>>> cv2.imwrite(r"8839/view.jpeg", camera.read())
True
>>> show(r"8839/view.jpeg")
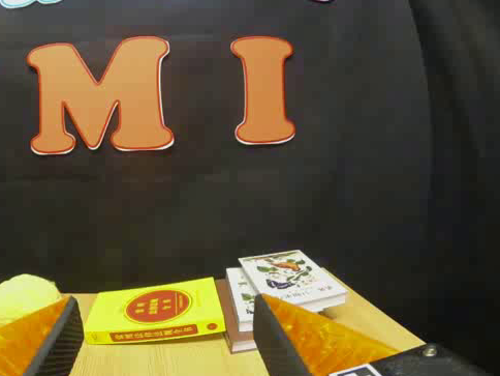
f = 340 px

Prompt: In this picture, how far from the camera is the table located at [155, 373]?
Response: about 0.458 m

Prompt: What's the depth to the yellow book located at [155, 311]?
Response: about 0.567 m

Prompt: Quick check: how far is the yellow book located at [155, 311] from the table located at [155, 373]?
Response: about 0.142 m

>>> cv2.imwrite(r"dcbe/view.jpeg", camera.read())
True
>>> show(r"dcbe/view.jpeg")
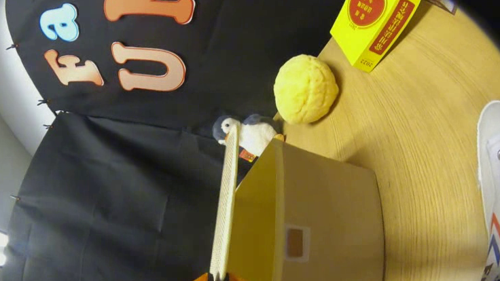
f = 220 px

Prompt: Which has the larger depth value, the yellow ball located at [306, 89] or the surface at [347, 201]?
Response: the yellow ball located at [306, 89]

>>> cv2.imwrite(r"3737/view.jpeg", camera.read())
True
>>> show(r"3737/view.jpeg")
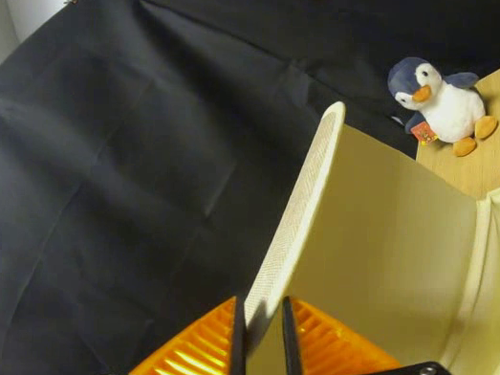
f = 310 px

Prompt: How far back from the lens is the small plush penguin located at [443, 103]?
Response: about 0.478 m

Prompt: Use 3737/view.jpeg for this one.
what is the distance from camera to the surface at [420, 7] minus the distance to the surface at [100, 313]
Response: about -0.189 m

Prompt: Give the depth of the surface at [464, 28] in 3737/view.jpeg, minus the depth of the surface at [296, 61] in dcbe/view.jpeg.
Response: 0.073 m

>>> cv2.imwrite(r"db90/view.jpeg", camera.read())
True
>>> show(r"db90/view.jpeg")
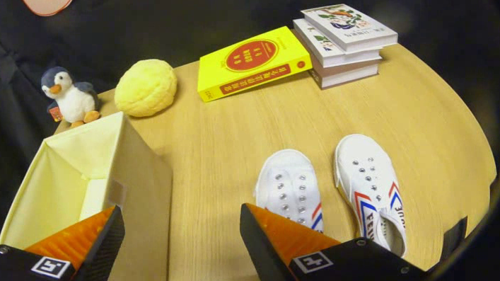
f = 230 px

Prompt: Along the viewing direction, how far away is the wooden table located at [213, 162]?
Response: about 0.405 m

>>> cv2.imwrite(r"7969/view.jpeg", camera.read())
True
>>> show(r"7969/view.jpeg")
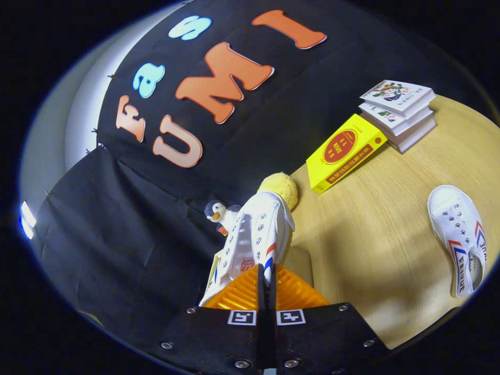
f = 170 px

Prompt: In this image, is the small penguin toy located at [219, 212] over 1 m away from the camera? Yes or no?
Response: no

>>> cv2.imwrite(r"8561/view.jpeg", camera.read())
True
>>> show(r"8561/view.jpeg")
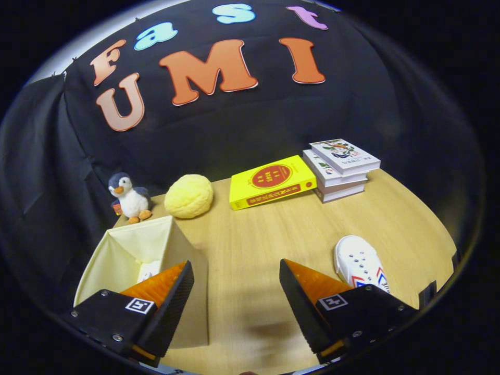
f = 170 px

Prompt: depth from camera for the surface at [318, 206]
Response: about 0.453 m

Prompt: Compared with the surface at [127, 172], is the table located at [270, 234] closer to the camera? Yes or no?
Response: yes

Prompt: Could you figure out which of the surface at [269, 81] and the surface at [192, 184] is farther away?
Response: the surface at [269, 81]

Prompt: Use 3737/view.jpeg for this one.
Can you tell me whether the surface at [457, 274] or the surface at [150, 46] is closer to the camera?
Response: the surface at [457, 274]

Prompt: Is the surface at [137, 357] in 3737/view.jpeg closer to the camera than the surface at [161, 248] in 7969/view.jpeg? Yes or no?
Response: yes

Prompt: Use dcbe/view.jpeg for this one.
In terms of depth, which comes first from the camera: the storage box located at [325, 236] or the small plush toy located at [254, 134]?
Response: the storage box

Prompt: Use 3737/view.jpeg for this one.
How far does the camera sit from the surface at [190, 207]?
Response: about 0.863 m

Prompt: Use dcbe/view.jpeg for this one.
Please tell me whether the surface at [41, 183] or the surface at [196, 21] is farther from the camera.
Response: the surface at [41, 183]

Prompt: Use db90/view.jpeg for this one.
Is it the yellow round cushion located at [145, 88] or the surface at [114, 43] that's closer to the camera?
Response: the yellow round cushion located at [145, 88]

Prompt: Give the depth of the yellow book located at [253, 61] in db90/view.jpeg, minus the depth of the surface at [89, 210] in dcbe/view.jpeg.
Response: -0.328 m

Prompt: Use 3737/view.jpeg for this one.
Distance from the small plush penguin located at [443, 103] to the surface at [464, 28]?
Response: about 0.293 m

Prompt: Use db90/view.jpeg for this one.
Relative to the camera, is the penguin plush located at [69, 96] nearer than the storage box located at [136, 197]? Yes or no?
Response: no

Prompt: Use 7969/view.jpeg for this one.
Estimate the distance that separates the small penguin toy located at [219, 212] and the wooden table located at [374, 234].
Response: about 0.587 m

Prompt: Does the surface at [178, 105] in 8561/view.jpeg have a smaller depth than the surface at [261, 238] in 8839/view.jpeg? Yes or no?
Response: yes

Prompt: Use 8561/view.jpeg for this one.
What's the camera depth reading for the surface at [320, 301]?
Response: about 0.067 m

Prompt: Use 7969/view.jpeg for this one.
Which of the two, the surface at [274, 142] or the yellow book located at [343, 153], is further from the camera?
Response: the surface at [274, 142]

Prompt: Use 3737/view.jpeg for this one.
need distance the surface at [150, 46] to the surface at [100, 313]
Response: about 0.941 m

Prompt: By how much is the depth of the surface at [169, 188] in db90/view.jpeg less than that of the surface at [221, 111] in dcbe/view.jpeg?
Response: 0.660 m

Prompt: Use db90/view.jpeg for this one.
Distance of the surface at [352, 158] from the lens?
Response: about 0.315 m

